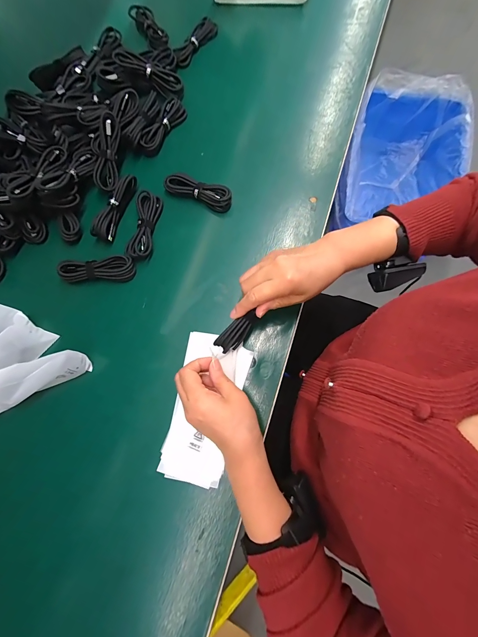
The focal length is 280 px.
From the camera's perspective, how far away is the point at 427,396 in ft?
0.645

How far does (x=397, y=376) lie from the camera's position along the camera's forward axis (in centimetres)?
21.7

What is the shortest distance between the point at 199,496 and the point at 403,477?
10.07 inches

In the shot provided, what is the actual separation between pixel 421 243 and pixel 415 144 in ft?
4.649

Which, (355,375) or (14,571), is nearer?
(355,375)

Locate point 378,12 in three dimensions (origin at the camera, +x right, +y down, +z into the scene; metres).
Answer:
(0.265, -0.581, 0.532)

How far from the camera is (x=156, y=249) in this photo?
0.423m

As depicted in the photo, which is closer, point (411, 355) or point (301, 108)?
point (411, 355)

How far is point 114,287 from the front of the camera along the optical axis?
41.3 cm

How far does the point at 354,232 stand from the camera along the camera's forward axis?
1.135 ft

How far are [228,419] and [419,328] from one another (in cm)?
19.4

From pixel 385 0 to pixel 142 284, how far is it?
2.336 ft

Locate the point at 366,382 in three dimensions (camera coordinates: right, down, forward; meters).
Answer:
(0.105, 0.054, 0.232)

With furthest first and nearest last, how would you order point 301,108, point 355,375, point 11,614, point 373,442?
point 11,614 → point 301,108 → point 355,375 → point 373,442

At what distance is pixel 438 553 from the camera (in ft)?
0.506

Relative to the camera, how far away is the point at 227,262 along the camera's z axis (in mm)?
419

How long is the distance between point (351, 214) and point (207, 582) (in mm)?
1071

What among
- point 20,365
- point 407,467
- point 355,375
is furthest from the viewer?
point 20,365

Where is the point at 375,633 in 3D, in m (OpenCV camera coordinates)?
(0.106, 0.246, 0.218)

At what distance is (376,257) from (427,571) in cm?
29.0

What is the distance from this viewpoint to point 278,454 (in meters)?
0.428

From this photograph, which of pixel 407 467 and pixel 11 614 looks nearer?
pixel 407 467

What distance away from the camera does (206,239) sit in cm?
43.1
